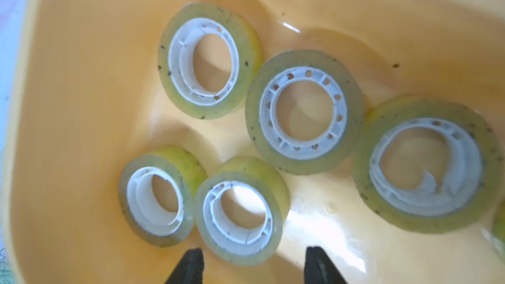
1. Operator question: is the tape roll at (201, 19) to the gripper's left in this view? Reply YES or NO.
YES
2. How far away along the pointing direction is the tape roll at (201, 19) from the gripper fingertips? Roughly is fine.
2 in
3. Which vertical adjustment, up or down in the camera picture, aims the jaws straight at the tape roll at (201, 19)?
up
